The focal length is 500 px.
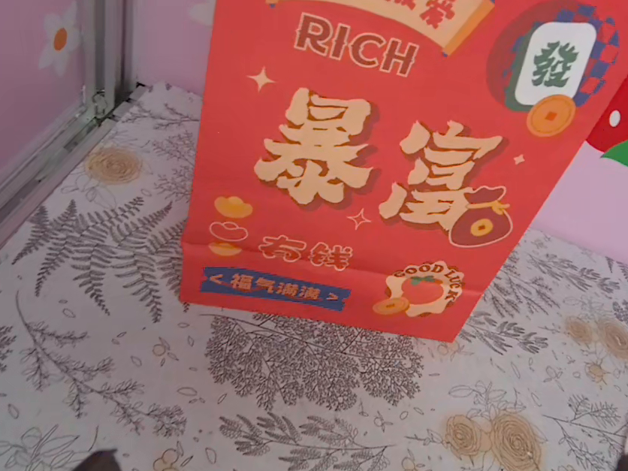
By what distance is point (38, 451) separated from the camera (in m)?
0.287

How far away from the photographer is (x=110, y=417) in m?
0.304

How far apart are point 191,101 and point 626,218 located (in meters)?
0.437

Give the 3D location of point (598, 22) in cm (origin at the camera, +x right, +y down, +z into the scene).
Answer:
(13.1, -9.2, 21.0)

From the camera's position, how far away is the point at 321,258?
32.2cm

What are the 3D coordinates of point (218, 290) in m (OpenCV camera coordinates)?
(-0.059, 0.032, 0.346)

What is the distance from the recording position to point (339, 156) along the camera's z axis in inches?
10.39

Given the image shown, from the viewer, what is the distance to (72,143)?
1.487 ft

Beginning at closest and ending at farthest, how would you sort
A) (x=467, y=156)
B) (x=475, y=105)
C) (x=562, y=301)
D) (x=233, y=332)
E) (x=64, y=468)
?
(x=475, y=105) → (x=467, y=156) → (x=64, y=468) → (x=233, y=332) → (x=562, y=301)

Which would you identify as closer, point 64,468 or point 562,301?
point 64,468

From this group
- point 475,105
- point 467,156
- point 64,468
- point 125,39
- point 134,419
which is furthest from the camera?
point 125,39

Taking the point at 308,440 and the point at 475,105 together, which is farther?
the point at 308,440

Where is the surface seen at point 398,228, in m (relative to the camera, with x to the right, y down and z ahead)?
(0.052, -0.004, 0.302)

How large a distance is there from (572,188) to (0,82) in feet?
1.606

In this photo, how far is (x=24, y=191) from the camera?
411mm

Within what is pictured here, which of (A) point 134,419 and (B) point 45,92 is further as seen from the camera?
(B) point 45,92

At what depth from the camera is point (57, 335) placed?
0.325 meters

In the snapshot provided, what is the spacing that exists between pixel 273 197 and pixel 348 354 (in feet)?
0.422

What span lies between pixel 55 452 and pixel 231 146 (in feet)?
0.564

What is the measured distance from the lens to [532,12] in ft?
0.676

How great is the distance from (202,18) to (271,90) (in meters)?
0.255

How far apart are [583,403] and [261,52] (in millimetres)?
334

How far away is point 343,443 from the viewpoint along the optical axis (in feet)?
1.043
